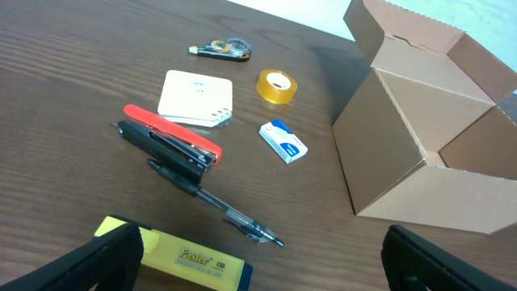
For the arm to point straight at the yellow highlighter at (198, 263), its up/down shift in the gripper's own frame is 89 mm down.
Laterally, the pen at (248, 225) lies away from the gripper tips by 10 mm to the left.
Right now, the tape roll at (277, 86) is 289 mm from the gripper tips.
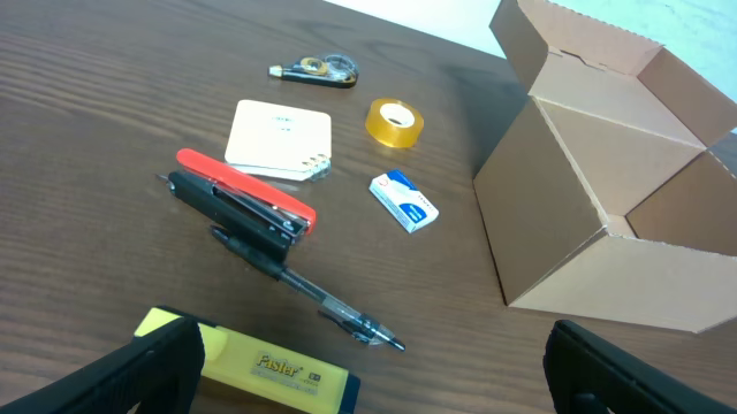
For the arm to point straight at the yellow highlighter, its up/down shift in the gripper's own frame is 85 mm down.
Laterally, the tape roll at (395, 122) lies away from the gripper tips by 23 mm to the right.
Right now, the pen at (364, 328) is 138 mm from the gripper tips.
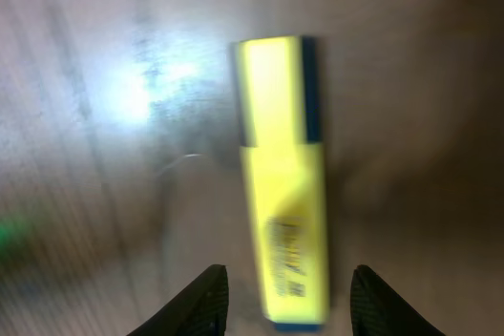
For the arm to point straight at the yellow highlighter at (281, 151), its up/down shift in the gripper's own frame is 34 mm up.
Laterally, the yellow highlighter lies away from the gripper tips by 1 mm to the left.
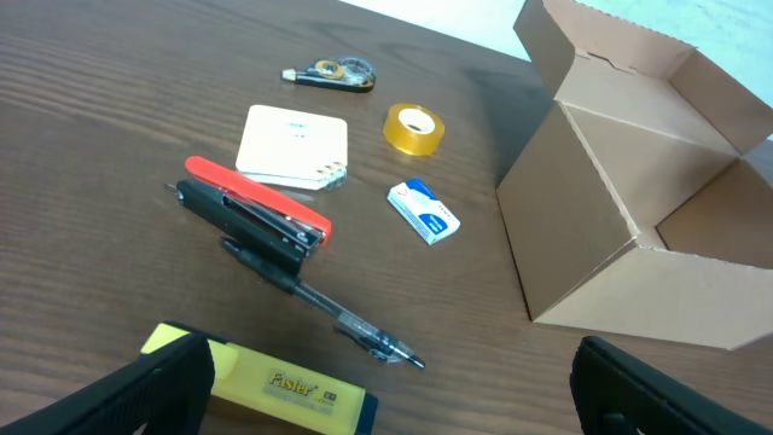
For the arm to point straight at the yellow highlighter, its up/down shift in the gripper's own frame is 83 mm down.
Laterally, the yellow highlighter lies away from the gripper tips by 61 mm to the left.
